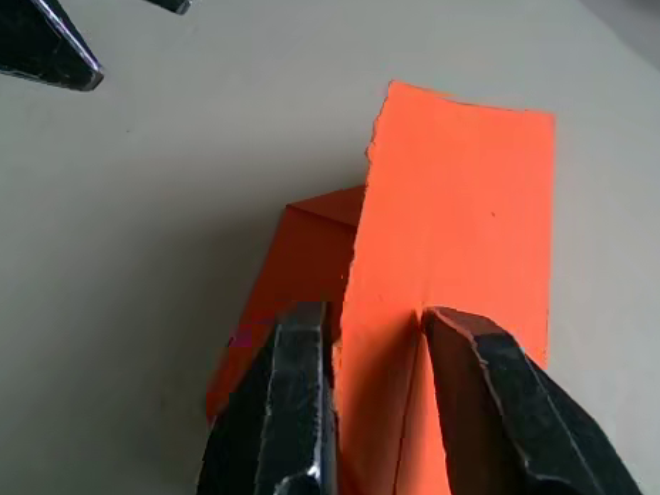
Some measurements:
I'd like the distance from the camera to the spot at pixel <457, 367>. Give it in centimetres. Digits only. 8.1
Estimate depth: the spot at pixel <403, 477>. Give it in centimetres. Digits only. 9.2
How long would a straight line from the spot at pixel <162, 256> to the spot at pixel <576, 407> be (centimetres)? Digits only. 11.0
